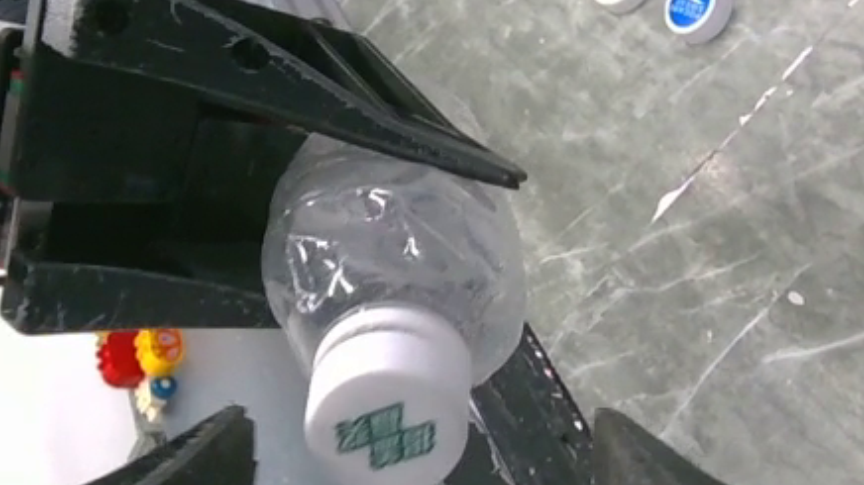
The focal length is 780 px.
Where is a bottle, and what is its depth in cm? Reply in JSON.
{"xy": [393, 260], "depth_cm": 16.5}
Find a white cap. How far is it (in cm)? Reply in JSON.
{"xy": [389, 388], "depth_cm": 13.4}
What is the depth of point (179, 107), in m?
0.213
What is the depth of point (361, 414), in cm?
13.7
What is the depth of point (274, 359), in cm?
71.0
